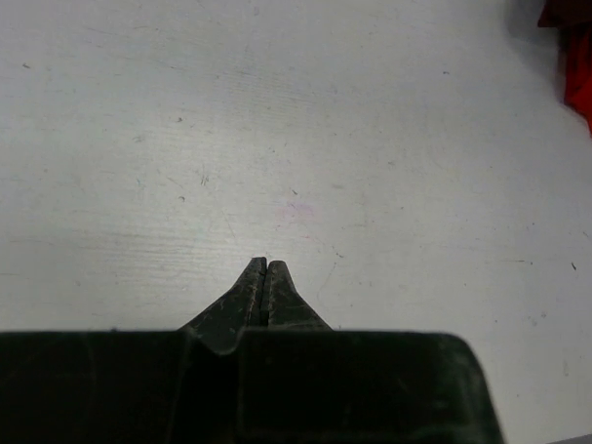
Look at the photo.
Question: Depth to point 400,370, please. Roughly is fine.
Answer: About 3 centimeters.

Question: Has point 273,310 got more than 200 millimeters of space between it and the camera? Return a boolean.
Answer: False

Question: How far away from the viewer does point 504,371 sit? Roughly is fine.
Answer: About 32 centimeters.

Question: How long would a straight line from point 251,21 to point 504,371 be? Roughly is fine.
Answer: About 35 centimeters.

